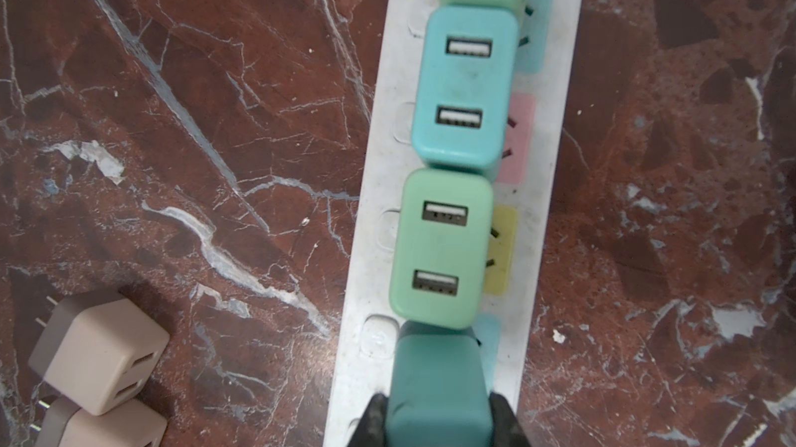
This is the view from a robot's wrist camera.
Question: If a depth cutoff kept only the closer of the long white plastic power strip and the light-blue charger, would the long white plastic power strip be cut out?
Answer: yes

Question: When rendering a z-buffer whose values increase with distance from the camera, which has the larger value, the light-blue charger or the long white plastic power strip?
Answer: the long white plastic power strip

